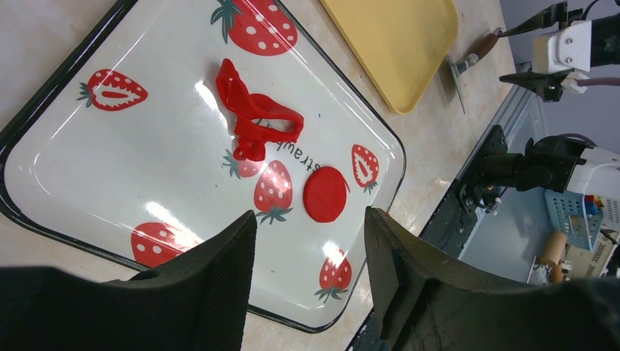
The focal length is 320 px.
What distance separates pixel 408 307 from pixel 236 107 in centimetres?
23.8

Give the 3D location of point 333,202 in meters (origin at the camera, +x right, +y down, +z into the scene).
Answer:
(0.022, 0.032, 0.376)

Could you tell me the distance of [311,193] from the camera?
354 mm

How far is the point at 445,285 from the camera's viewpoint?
0.07 metres

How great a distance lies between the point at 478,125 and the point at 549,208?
1.468 feet

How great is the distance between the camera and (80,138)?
0.23m

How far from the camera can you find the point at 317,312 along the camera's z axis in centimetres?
37.8

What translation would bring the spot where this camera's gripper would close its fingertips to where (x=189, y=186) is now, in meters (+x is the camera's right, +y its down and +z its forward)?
(-0.110, -0.010, 0.127)

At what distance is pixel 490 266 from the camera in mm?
660

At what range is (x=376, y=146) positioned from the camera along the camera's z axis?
1.378ft

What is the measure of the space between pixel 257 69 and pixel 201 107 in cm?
6.9

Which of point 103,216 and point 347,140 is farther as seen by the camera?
point 347,140

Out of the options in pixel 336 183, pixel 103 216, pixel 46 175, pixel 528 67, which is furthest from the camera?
pixel 528 67

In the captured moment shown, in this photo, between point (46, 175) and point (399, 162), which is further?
point (399, 162)

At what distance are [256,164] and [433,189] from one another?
327mm

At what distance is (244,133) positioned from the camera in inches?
11.60

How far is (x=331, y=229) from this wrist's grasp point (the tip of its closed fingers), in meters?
0.24

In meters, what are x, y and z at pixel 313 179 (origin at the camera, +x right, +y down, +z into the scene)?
(-0.002, 0.004, 0.354)

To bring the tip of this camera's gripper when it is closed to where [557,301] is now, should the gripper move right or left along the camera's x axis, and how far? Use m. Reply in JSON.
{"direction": "right", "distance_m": 0.031}

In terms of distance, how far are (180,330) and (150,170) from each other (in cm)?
22.6

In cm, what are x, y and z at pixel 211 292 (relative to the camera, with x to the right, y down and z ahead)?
(-2.6, 2.9, 7.9)

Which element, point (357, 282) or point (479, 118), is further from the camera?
point (479, 118)

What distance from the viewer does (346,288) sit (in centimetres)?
39.6

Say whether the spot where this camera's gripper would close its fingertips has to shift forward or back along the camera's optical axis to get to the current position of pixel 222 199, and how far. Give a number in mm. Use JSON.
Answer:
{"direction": "forward", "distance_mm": 146}

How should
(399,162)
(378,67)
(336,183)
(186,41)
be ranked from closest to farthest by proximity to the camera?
(186,41)
(336,183)
(378,67)
(399,162)

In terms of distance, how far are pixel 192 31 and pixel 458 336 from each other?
11.42 inches

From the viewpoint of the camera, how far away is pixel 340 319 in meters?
0.41
